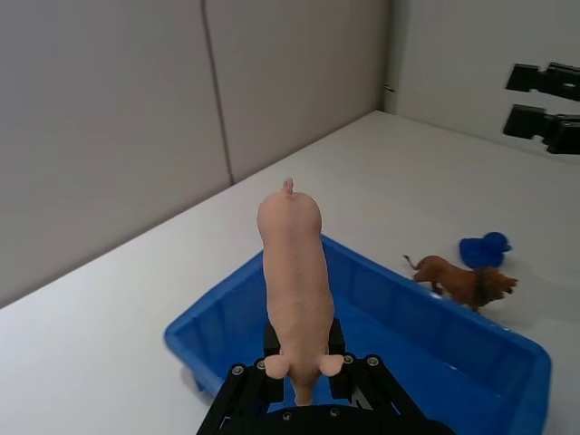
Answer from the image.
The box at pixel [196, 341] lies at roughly 0.30 metres from the camera.
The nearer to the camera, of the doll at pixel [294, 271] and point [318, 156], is the doll at pixel [294, 271].
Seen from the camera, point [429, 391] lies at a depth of 0.30 metres.
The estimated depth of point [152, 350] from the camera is 0.35 metres.
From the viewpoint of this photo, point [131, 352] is 0.34 metres away.
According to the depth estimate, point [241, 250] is 0.46 metres from the camera.
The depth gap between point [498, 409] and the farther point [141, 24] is 0.10 metres.
